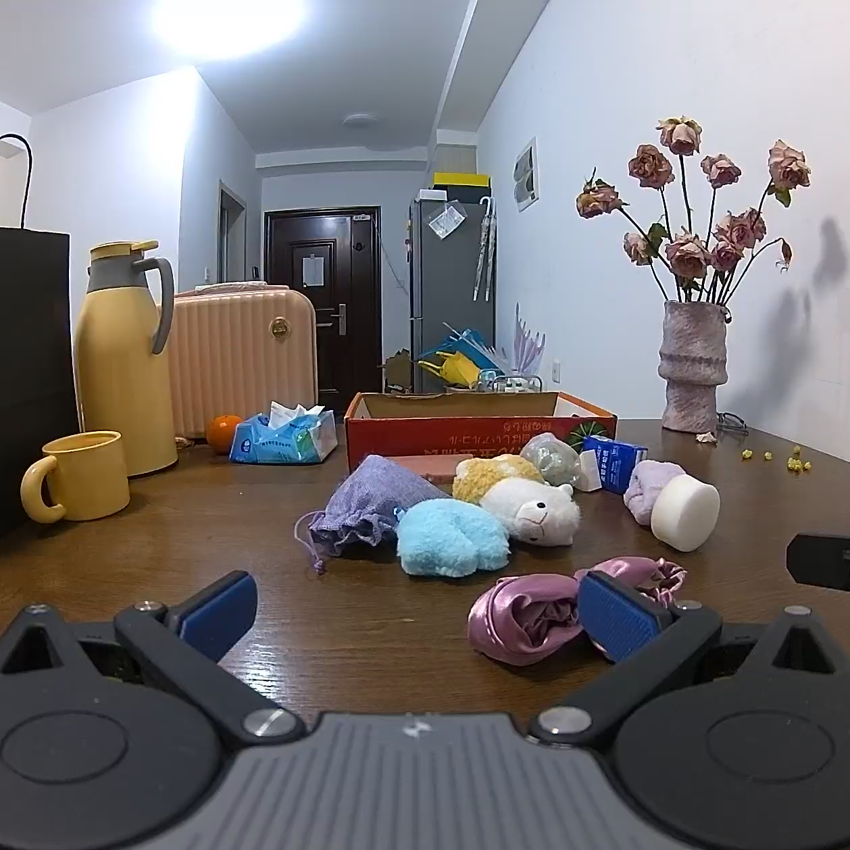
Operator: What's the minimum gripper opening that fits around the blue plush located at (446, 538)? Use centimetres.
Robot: 8.2 cm
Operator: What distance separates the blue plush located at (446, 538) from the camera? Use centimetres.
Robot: 35.5 cm
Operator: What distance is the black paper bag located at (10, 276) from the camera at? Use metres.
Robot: 0.387 m
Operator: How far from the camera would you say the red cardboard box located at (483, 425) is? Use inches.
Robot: 22.8 in
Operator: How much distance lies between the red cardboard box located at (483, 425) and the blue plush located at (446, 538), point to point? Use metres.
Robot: 0.247 m
